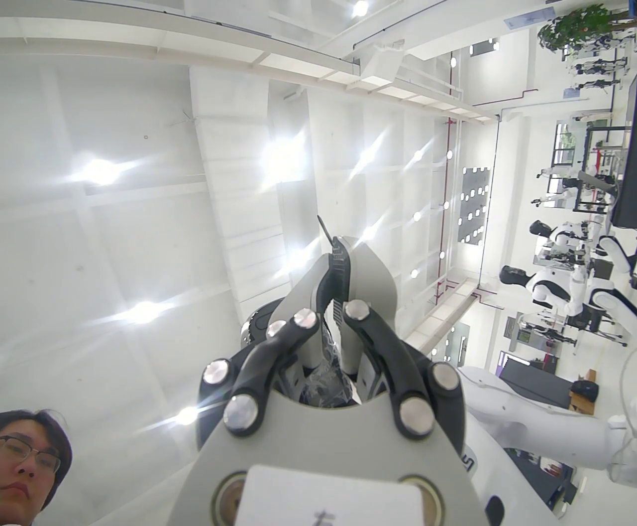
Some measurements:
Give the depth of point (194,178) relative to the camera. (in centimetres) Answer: Estimated at 413.5cm.
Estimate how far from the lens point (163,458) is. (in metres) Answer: It's 4.073m away.
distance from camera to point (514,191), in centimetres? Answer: Its depth is about 900.3cm.
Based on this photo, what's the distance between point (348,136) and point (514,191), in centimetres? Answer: Around 739.2cm, point to point.
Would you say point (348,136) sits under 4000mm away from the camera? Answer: no
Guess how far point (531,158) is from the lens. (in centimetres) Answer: Roughly 851.0cm.
